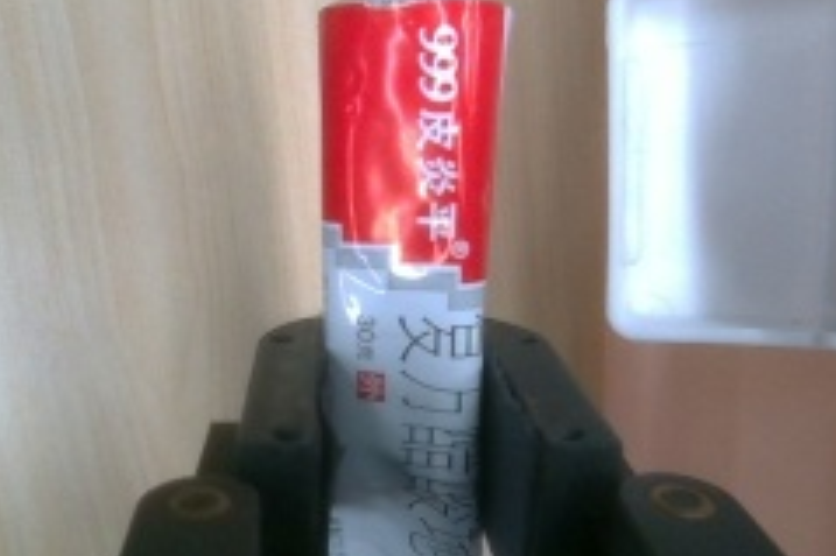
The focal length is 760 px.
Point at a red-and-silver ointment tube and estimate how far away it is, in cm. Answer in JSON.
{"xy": [414, 33], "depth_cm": 6.8}
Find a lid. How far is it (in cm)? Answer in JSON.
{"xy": [764, 40], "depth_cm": 8.6}
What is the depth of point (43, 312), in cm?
20.4
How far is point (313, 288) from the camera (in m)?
0.20
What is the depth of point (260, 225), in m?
0.20
